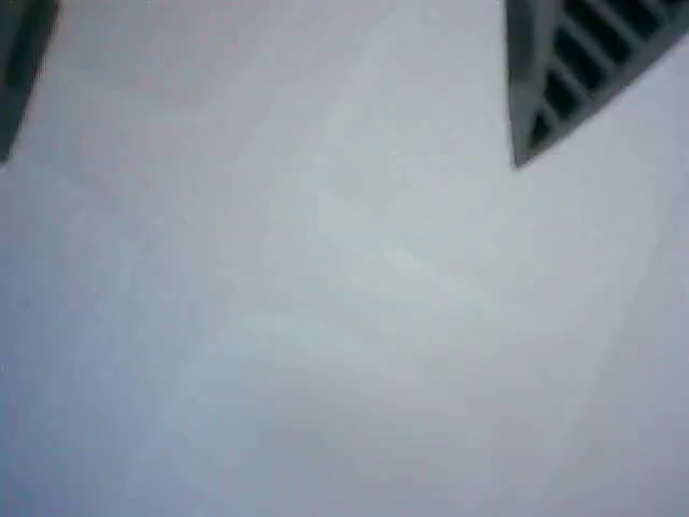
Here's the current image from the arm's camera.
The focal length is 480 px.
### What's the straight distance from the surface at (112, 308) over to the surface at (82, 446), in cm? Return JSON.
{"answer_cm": 6.0}

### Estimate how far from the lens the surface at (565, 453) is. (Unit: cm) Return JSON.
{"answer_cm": 19.5}

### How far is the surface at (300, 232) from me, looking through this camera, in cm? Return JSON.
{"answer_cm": 18.6}

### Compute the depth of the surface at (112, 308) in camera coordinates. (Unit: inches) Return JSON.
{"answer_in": 7.5}

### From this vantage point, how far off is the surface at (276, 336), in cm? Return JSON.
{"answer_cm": 19.2}

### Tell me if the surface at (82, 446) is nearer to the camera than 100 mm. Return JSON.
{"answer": false}

